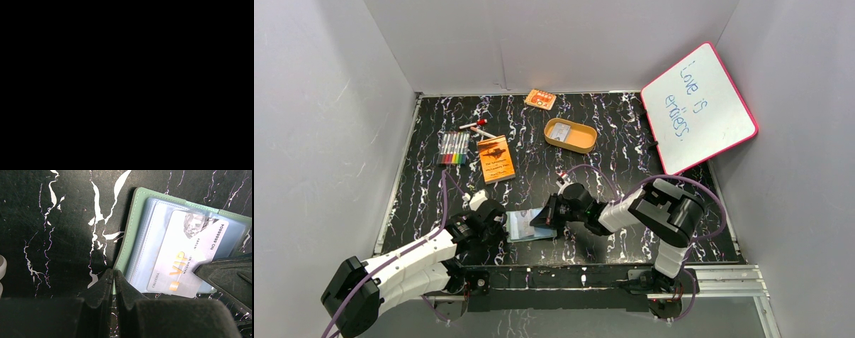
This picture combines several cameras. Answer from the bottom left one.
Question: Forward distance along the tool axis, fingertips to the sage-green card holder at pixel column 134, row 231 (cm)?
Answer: About 1.8 cm.

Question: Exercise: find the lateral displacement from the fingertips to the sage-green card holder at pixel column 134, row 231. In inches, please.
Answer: That's 0.7 in right.

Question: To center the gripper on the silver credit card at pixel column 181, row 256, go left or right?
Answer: I'm going with right.

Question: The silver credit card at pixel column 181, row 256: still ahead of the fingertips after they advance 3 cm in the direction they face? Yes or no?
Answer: no

